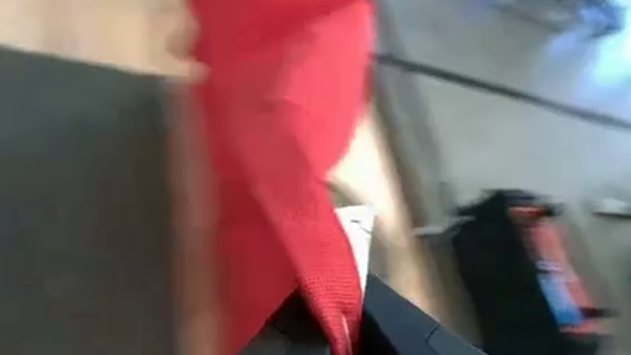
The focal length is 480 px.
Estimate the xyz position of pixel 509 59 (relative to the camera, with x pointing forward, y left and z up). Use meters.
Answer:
(2.914, -1.148, 0.696)

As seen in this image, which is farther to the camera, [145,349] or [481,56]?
[481,56]

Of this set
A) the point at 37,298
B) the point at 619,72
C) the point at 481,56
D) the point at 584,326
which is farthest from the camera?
the point at 619,72

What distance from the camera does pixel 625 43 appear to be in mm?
4037

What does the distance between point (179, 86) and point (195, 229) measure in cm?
19.9

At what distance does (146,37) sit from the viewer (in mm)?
625

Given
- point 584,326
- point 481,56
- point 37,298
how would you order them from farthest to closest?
point 481,56, point 584,326, point 37,298

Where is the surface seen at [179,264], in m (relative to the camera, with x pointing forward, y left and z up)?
(0.479, 0.138, -0.088)

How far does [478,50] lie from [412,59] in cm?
59.5

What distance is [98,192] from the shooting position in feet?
1.575

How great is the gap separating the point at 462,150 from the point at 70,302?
6.545 feet

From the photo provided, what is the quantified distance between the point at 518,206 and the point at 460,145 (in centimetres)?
82.4

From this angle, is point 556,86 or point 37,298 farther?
point 556,86

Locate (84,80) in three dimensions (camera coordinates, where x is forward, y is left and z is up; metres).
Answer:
(0.545, 0.262, 0.110)

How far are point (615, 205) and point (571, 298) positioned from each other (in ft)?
5.099

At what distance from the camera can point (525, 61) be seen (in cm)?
300.8

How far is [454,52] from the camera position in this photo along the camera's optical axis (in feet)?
8.729

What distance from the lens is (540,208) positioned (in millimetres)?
1448

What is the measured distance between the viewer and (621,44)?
3.968 m

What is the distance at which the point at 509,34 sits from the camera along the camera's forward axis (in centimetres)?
310.1

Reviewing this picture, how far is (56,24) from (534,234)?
4.210 feet

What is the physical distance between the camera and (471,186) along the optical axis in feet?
6.817

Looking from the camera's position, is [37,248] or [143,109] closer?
[37,248]
